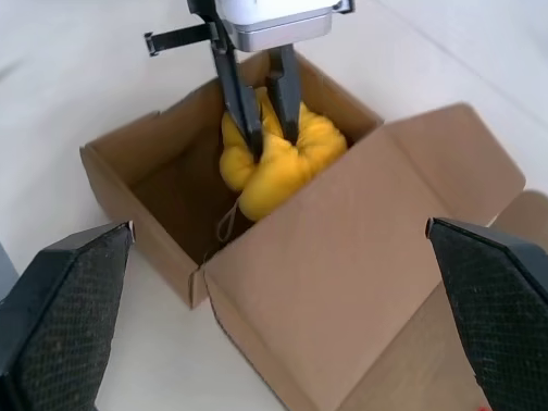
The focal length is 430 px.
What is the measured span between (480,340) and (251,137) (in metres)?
0.181

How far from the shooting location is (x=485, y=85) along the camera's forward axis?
0.385m

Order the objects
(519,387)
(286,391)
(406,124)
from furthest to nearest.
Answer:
(406,124), (286,391), (519,387)

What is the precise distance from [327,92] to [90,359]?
219 millimetres

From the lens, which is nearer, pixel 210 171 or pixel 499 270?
pixel 499 270

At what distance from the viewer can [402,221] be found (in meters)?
0.224

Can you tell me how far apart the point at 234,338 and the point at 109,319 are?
0.139 m

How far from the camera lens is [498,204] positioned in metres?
0.242

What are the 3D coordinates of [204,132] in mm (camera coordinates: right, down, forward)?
(-44, -47, 273)

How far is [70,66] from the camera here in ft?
1.039

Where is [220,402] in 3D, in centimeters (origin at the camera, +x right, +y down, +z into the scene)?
(-2.6, 9.7, 21.1)

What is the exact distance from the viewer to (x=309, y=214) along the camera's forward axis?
8.24 inches

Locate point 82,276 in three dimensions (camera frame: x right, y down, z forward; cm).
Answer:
(-3.2, 1.2, 7.2)

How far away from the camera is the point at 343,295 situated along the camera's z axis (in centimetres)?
19.8

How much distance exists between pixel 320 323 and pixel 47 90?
0.253 metres

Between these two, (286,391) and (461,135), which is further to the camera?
(461,135)

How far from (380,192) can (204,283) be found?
101 mm

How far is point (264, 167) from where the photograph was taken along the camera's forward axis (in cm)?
23.6

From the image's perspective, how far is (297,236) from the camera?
0.665 ft

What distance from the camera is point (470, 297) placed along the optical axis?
85 mm

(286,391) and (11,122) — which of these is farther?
(11,122)

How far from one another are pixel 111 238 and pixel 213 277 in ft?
0.332

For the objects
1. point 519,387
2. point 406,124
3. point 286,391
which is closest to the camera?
point 519,387
